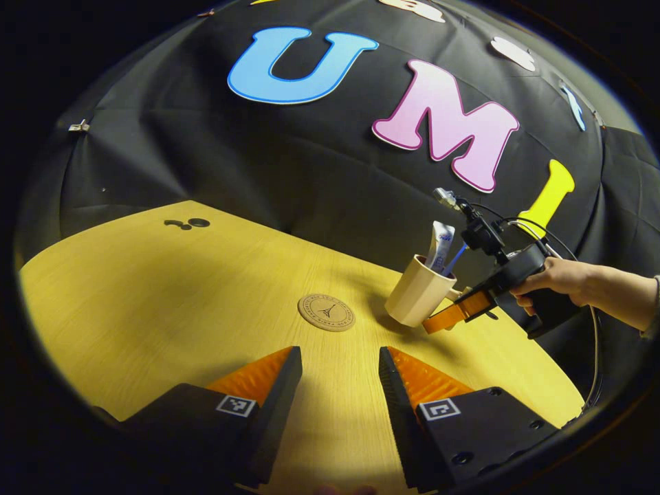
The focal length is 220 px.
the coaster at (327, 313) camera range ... 31 cm
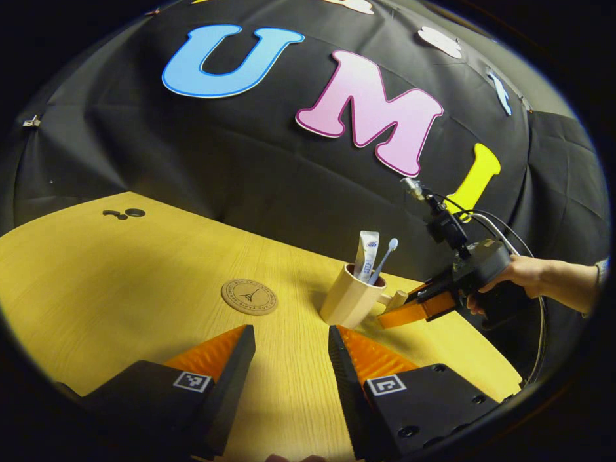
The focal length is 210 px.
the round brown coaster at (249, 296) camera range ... 30 cm
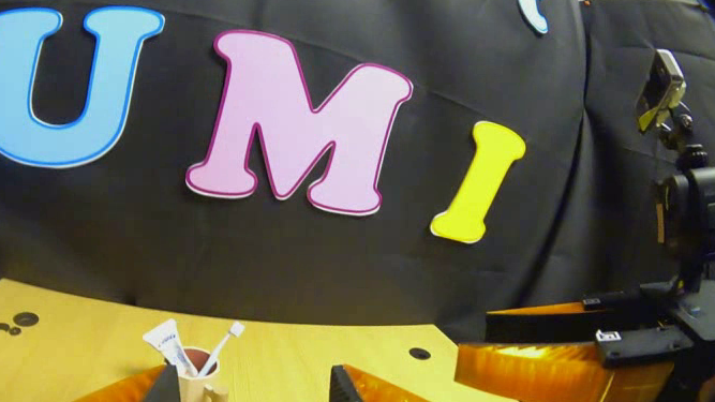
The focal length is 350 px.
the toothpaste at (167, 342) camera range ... 34 cm
